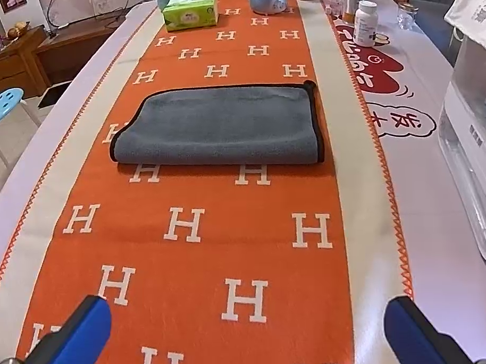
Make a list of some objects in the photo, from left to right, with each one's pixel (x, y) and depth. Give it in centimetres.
- wooden cabinet: [60, 57], 201.3 cm
- gray folded towel: [266, 124], 46.0 cm
- white plastic bottle: [366, 23], 59.0 cm

